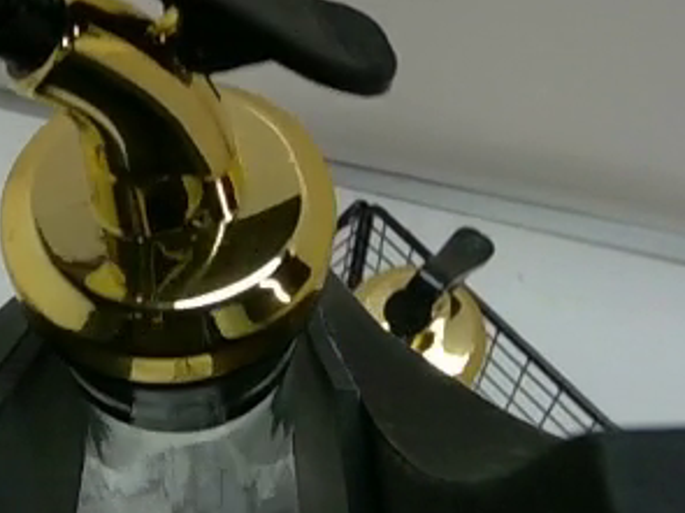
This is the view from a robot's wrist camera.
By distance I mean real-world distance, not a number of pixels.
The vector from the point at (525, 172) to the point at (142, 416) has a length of 54cm.
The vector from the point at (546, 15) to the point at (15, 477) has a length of 47cm.
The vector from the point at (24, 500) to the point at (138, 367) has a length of 2cm.
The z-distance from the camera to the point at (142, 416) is 11cm.
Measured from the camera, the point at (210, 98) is 9cm away.
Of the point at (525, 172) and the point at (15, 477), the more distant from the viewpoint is the point at (525, 172).
